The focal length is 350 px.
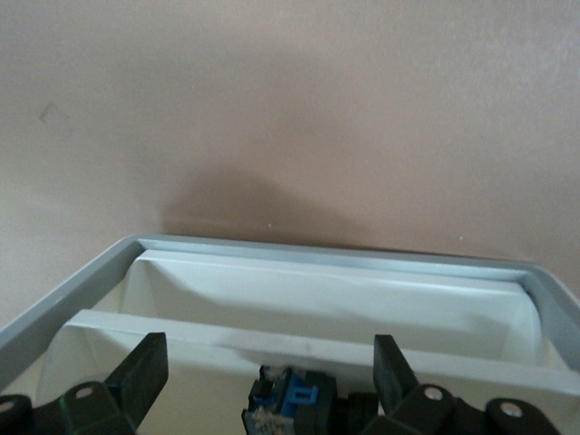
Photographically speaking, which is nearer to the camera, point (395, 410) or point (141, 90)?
point (395, 410)

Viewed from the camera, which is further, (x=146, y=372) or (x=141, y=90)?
(x=141, y=90)

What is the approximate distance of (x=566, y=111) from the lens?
0.588ft

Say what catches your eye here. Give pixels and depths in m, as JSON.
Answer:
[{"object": "open drawer", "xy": [335, 261], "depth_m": 0.227}]

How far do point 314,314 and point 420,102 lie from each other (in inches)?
5.80

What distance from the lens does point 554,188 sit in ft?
0.642

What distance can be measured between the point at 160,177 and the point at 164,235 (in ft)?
0.139

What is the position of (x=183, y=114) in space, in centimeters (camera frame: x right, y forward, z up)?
(-7.1, 22.6, 6.9)

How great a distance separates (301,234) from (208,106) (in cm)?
10.3

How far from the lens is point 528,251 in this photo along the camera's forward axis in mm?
214

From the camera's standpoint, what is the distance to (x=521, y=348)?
205mm

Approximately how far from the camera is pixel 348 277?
0.222 metres

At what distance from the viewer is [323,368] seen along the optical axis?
16.4 cm

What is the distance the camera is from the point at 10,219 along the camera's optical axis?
0.986 ft

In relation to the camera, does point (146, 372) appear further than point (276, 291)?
No

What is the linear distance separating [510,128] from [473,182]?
0.034m

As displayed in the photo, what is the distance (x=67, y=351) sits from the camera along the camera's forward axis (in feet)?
0.597

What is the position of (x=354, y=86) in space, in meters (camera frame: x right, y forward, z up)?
(0.035, 0.197, 0.076)
